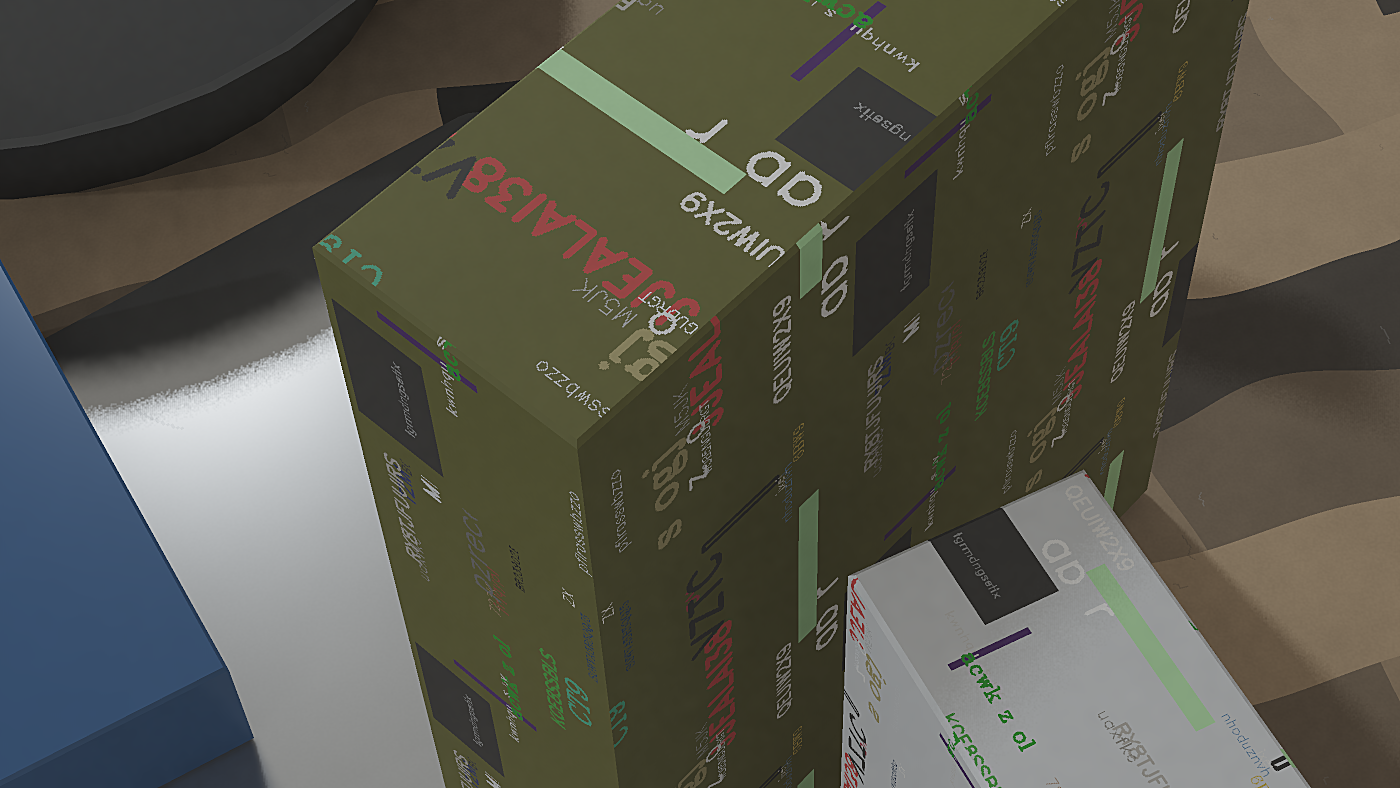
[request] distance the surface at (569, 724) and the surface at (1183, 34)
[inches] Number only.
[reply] 6.2
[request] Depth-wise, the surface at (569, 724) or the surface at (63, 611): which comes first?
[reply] surface at (569, 724)
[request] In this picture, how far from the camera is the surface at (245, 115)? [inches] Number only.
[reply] 25.1
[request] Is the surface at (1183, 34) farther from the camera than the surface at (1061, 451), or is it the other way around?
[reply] surface at (1061, 451)
